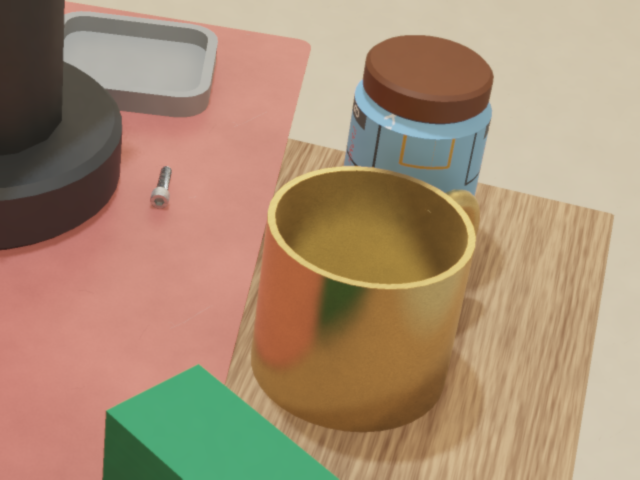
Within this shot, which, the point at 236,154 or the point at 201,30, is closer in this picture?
the point at 236,154

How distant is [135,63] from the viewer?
2.860 feet

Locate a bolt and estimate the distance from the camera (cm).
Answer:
(161, 189), 76.3 cm

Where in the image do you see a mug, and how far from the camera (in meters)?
(353, 327), 0.621 meters

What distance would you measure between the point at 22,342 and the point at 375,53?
205 millimetres

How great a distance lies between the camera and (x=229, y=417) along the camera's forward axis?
57.0cm

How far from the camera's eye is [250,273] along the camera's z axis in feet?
2.401

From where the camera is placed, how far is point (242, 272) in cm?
73.2

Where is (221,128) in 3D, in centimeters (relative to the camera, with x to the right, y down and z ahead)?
(-5.3, -6.0, 83.3)

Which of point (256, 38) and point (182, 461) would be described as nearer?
point (182, 461)

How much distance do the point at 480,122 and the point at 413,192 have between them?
5.6 cm

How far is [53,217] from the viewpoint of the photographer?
72.3cm

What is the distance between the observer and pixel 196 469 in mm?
546

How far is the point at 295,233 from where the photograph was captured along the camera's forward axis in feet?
2.235

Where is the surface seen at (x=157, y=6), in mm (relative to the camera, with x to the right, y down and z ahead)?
(-297, -426, 2840)

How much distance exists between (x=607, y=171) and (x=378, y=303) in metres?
2.003

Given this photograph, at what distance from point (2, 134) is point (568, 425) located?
288mm

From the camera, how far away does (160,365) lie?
67.1 cm
